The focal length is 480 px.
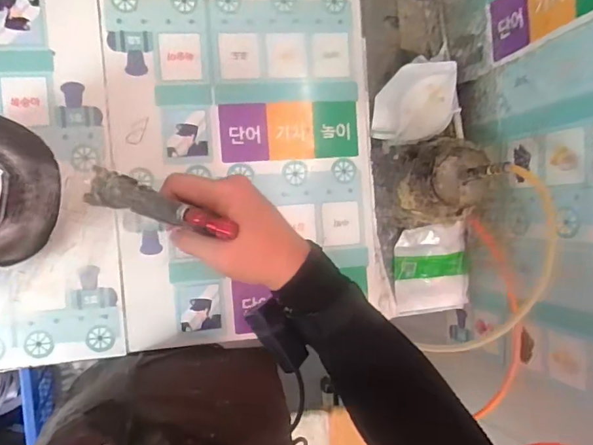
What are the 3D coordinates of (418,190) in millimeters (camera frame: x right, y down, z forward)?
(172, -44, 707)

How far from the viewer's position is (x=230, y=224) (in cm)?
37.3

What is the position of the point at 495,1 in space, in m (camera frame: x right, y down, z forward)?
(0.281, -0.314, 0.739)

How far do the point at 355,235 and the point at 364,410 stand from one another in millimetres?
361

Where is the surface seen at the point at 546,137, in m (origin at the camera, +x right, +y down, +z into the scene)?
(0.323, -0.108, 0.663)

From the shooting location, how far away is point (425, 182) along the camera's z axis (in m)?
0.70

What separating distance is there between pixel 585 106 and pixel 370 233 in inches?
12.47

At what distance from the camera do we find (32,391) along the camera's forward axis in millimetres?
975

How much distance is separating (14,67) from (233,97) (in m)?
0.31

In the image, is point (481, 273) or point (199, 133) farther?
point (481, 273)

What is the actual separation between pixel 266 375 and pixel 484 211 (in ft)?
1.41

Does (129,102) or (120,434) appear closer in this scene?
(120,434)

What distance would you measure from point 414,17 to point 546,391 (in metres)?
0.60

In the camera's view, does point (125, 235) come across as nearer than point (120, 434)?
No

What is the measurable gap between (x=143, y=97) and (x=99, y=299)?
0.985ft

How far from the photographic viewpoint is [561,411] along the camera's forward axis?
0.65 m

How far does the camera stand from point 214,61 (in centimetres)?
72.2

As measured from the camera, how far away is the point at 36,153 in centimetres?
49.4

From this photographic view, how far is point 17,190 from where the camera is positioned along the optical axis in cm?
43.7

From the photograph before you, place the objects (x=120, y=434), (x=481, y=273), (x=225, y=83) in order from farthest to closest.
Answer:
(x=481, y=273) → (x=225, y=83) → (x=120, y=434)

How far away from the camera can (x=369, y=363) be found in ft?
1.43

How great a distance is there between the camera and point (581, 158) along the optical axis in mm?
612

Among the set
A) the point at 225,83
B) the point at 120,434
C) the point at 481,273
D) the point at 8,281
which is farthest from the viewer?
the point at 481,273
